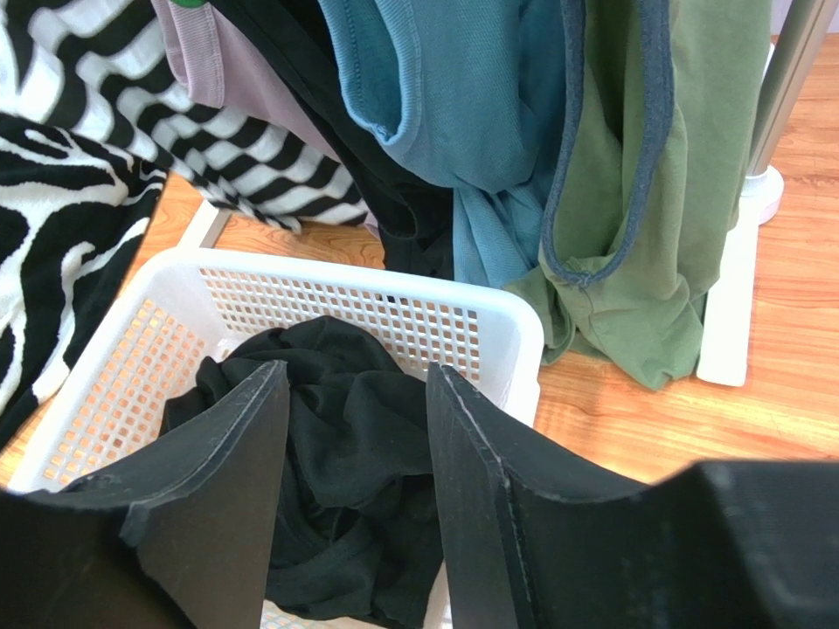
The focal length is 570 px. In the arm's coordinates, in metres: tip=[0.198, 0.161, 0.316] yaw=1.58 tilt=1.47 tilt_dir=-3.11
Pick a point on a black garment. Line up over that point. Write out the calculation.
Black garment: pixel (358, 538)
Going straight down, the gripper lands at: (475, 570)
Gap right in the picture ≈ -0.066 m
Gap up in the picture ≈ 0.012 m
Picture right, in the arm's axes = (cos(yaw), sin(yaw)) = (cos(1.58), sin(1.58)) = (-0.009, 1.000)
Picture up, in the arm's axes = (-sin(yaw), cos(yaw)) = (-1.000, -0.009)
Move = gap right * picture right + gap up * picture up = -0.066 * (-0.009, 1.000) + 0.012 * (-1.000, -0.009) = (-0.011, -0.066) m
Goal = tip + move = (0.198, 0.161) + (-0.011, -0.066) = (0.187, 0.095) m
Length of the move = sqrt((-0.011)^2 + (-0.066)^2) = 0.067 m
Already lined up (within 0.02 m)? 0.067 >= 0.02, so no
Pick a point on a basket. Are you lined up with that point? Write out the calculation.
Basket: pixel (207, 295)
Going straight down, the gripper lands at: (475, 570)
Gap right in the picture ≈ -0.208 m
Gap up in the picture ≈ 0.230 m
Picture right, in the arm's axes = (cos(yaw), sin(yaw)) = (cos(1.58), sin(1.58)) = (-0.009, 1.000)
Picture up, in the arm's axes = (-sin(yaw), cos(yaw)) = (-1.000, -0.009)
Move = gap right * picture right + gap up * picture up = -0.208 * (-0.009, 1.000) + 0.230 * (-1.000, -0.009) = (-0.228, -0.210) m
Goal = tip + move = (0.198, 0.161) + (-0.228, -0.210) = (-0.030, -0.049) m
Length of the move = sqrt((-0.228)^2 + (-0.210)^2) = 0.310 m
Lined up (within 0.02 m)? 0.310 >= 0.02, so no
